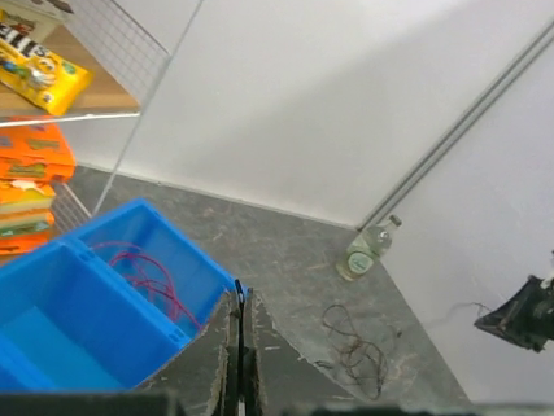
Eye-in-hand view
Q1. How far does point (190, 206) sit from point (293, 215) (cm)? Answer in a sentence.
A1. From point (293, 215) to point (190, 206) it is 29.4cm.

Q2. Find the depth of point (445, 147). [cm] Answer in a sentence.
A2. Point (445, 147) sits 122.5cm from the camera.

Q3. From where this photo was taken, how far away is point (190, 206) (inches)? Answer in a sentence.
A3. Point (190, 206) sits 37.4in from the camera.

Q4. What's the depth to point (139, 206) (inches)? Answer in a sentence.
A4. The distance between the lens and point (139, 206) is 26.6in.

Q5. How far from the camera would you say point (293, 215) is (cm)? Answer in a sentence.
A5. Point (293, 215) has a depth from the camera of 116.5cm.

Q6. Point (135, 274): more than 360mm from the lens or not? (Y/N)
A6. Y.

